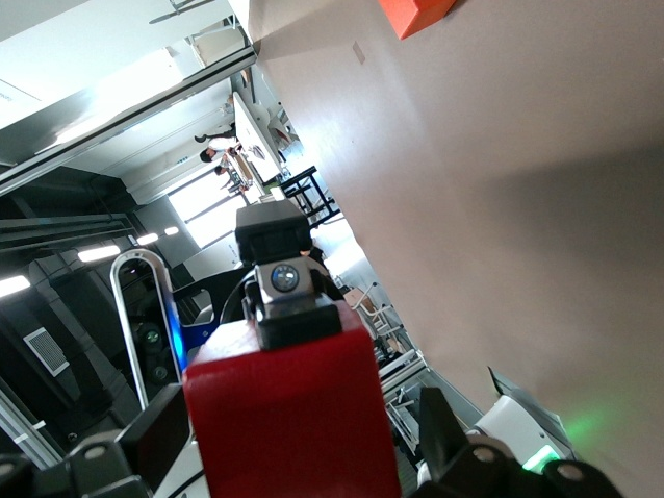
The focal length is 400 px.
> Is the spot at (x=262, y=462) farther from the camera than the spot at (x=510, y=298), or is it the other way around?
spot at (x=510, y=298)
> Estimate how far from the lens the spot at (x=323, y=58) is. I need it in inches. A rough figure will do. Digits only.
28
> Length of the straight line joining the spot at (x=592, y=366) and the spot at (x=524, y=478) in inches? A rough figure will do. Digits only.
18
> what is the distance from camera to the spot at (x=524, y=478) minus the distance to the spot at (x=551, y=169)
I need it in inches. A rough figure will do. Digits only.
-10
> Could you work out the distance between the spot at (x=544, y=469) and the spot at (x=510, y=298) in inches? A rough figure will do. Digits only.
19
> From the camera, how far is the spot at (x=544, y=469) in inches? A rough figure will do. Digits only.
4
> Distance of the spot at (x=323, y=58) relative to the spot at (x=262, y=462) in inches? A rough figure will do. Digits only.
28
